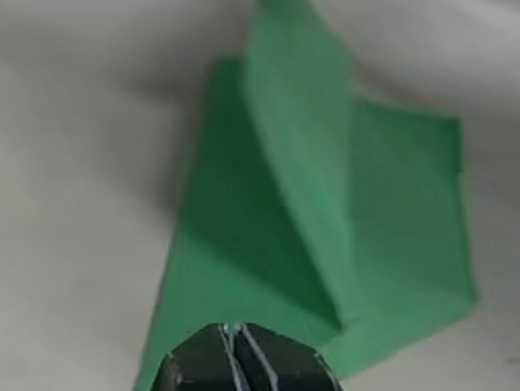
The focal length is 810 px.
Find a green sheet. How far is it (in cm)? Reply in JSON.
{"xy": [321, 223], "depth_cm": 19.3}
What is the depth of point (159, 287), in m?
0.169
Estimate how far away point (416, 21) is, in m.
0.288
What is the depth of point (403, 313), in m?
0.180
